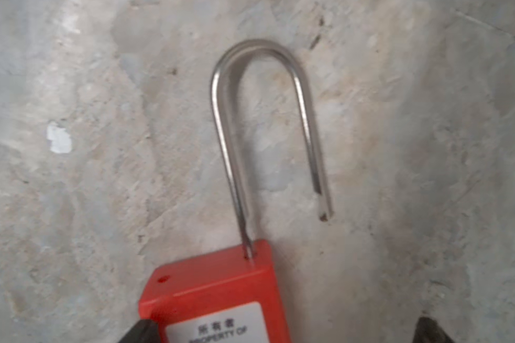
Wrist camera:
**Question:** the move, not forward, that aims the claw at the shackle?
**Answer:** left: 0.6 centimeters / up: 6.2 centimeters

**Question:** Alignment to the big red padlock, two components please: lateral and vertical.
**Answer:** left: 1.7 centimeters / up: 0.6 centimeters

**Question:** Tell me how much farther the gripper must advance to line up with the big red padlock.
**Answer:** 0.9 centimeters

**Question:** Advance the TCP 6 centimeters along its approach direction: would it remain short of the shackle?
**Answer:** nope

